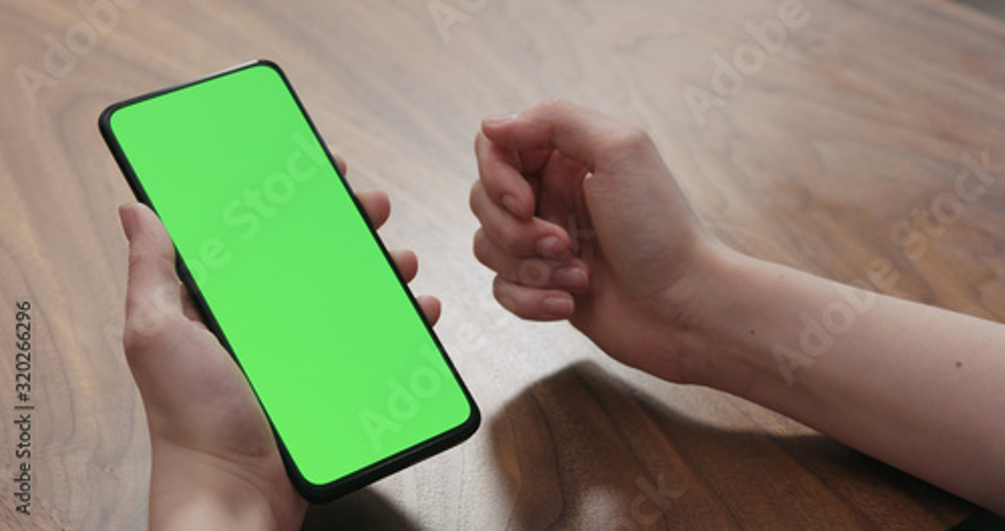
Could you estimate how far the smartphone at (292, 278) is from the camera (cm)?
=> about 56.5 cm
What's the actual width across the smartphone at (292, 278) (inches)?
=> about 2.6 in
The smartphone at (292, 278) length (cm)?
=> about 15.8 cm
